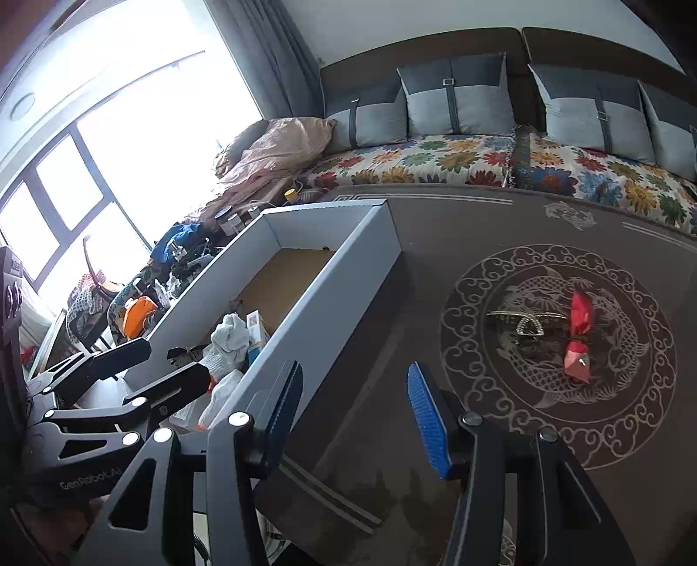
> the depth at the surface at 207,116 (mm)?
About 2339 millimeters.
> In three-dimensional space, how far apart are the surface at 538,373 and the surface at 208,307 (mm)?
About 560 millimeters.
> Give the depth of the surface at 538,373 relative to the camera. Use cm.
About 23.7 centimeters.
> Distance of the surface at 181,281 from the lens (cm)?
About 75.5 centimeters.
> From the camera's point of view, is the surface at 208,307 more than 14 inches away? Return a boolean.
True
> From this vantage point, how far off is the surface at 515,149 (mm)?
About 740 millimeters.
